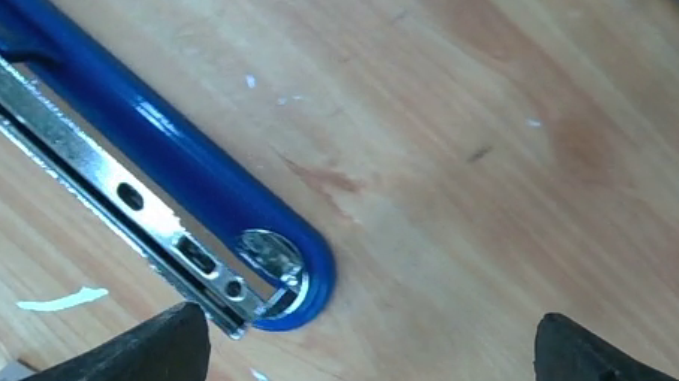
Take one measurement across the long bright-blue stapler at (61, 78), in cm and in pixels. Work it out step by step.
True span: about 3.7 cm
Endpoints: (10, 139), (95, 40)
Apparent span = sqrt((95 - 10)^2 + (139 - 40)^2) = 130 px
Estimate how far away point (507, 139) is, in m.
0.18
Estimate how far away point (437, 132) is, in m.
0.18
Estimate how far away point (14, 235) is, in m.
0.21
